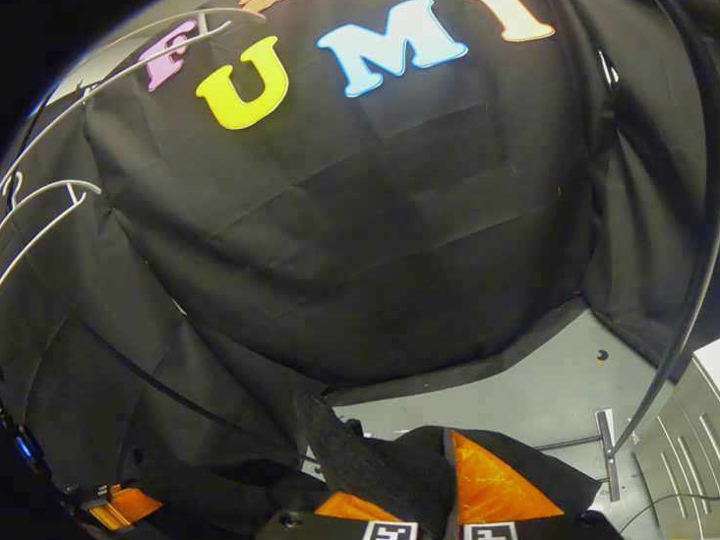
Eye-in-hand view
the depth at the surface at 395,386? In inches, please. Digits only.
47.8
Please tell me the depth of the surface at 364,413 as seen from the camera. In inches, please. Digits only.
46.4
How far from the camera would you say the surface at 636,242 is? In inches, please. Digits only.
27.7
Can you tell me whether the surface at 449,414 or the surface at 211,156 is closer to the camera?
surface at 211,156
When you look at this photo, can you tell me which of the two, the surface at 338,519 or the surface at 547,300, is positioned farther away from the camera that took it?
surface at 547,300
